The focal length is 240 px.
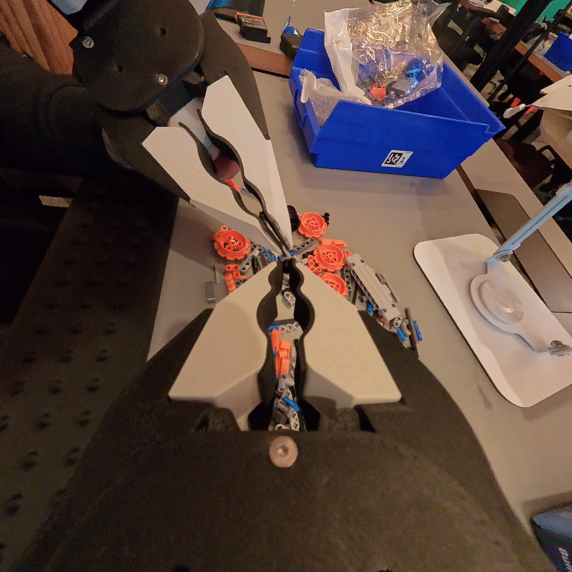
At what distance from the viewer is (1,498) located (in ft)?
0.467

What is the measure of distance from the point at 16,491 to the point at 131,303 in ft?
0.428

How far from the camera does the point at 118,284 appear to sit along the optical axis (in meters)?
0.217

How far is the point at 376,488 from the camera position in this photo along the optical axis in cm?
4.5

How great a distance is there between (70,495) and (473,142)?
55.1cm

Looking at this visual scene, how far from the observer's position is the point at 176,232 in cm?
27.9

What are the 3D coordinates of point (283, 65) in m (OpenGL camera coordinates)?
(-0.005, 0.457, -0.496)

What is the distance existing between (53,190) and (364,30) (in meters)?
0.523

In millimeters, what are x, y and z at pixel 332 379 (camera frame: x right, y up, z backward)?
(13, -27, -68)

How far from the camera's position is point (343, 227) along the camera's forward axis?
34.2 cm

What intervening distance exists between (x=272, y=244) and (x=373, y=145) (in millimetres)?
318

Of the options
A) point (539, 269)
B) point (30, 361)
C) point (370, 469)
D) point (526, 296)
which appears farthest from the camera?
point (539, 269)

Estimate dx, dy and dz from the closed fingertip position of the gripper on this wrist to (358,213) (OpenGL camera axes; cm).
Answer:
(10.9, 9.5, -21.0)

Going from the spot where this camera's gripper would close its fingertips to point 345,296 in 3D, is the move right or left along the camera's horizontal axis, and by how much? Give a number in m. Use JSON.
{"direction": "right", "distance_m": 0.069}

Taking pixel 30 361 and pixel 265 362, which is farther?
pixel 30 361

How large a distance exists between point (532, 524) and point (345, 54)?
2.057 ft

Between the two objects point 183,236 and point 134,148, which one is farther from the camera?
point 183,236

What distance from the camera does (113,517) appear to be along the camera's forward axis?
0.134ft

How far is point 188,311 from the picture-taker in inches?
9.42

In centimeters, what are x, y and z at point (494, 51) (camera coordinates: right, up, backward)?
(60.6, 68.1, -69.6)

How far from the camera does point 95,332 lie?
0.195m

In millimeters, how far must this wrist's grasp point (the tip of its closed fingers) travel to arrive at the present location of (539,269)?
476

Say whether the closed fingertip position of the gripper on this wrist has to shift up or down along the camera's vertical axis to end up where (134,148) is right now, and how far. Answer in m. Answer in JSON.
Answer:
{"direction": "up", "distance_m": 0.064}

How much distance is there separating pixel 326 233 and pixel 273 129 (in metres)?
0.233

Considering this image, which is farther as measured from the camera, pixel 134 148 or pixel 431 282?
pixel 431 282

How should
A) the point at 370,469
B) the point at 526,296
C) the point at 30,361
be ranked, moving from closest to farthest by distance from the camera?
the point at 370,469 < the point at 30,361 < the point at 526,296

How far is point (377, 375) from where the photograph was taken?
0.228ft
